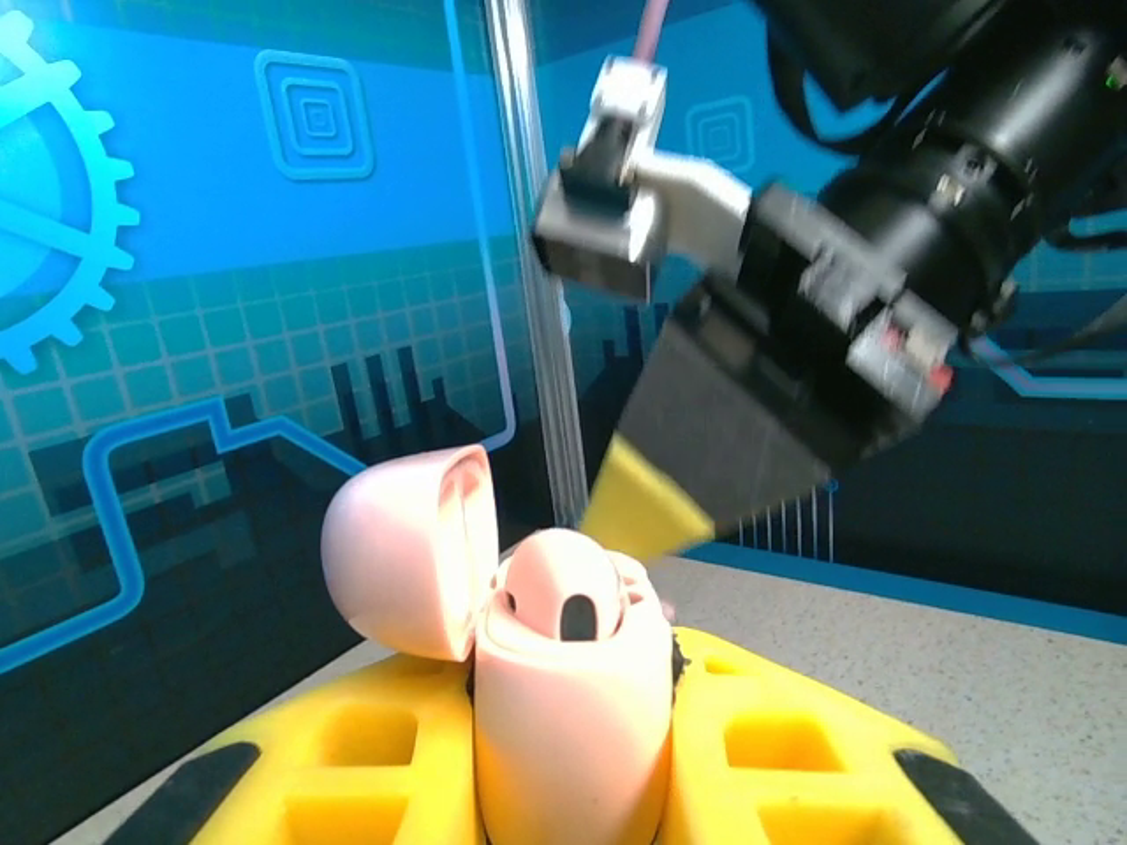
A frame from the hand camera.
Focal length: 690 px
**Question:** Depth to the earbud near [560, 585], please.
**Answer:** 0.067 meters.

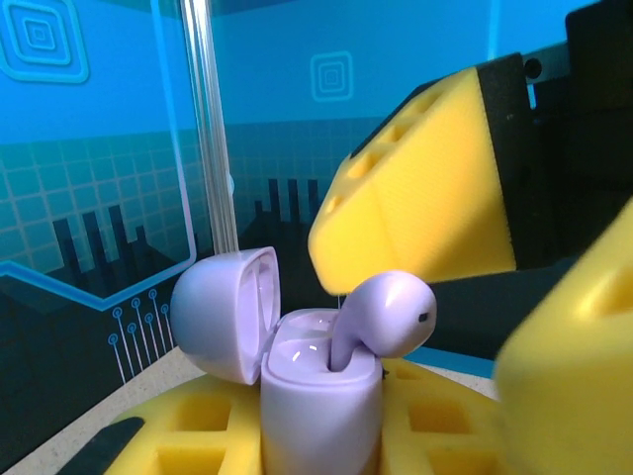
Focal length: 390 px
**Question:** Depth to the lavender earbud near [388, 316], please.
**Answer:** 0.062 meters.

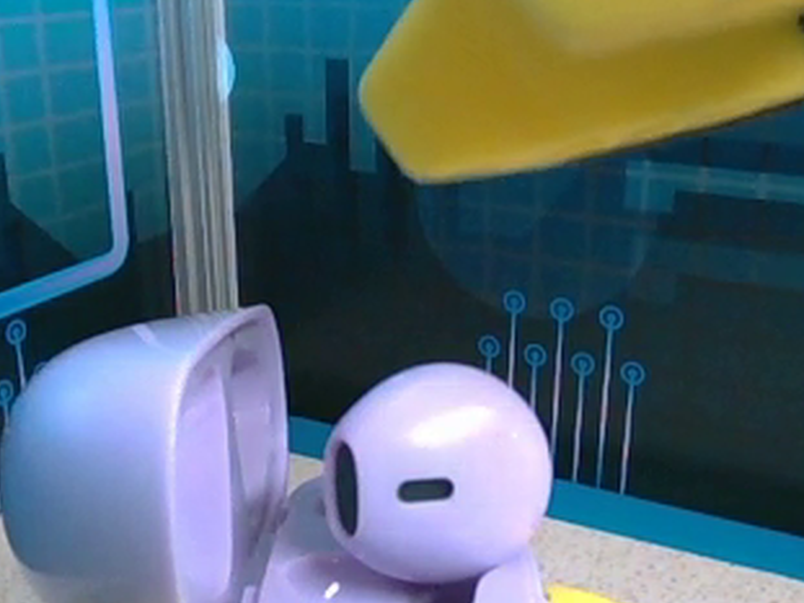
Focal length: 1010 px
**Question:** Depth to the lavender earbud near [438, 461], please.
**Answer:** 0.064 meters.

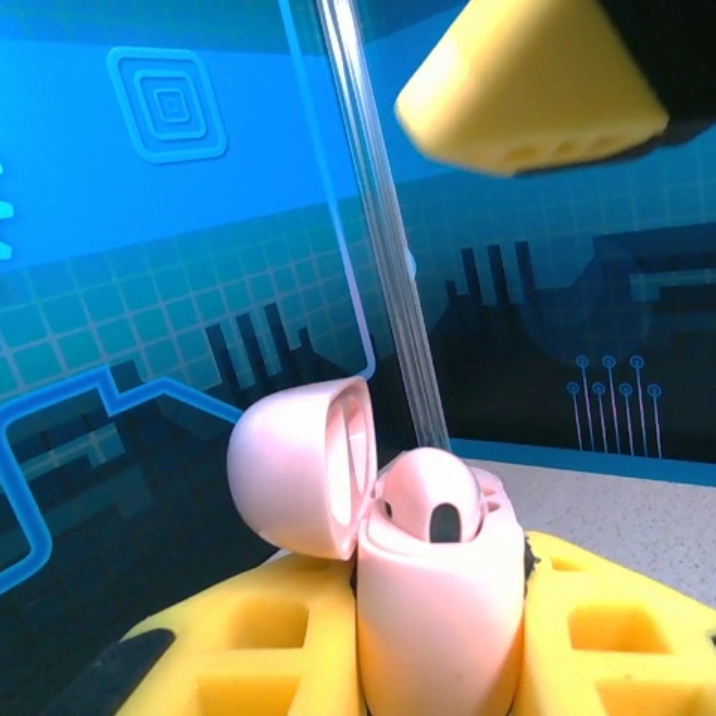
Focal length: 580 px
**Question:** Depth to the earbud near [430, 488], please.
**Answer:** 0.068 meters.

